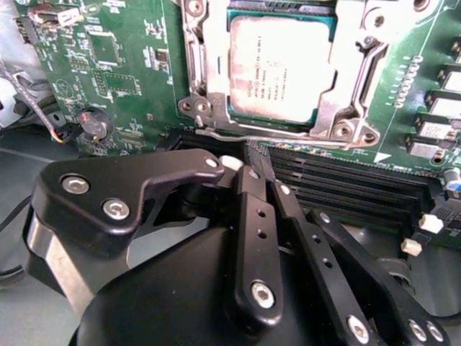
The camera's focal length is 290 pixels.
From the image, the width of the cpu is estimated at 4 cm.
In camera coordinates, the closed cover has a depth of 12 cm.
